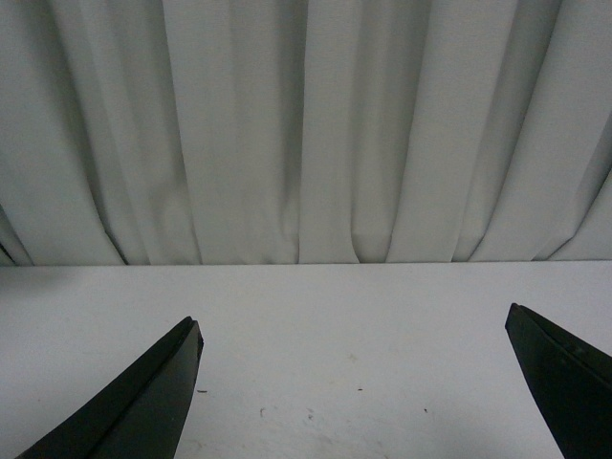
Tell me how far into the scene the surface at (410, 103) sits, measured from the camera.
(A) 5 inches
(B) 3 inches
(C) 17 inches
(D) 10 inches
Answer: C
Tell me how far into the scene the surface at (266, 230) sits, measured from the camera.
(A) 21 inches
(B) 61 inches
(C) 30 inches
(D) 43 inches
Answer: A
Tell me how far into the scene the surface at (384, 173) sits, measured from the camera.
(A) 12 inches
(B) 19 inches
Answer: B
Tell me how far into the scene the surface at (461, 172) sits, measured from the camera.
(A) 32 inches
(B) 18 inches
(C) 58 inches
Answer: B
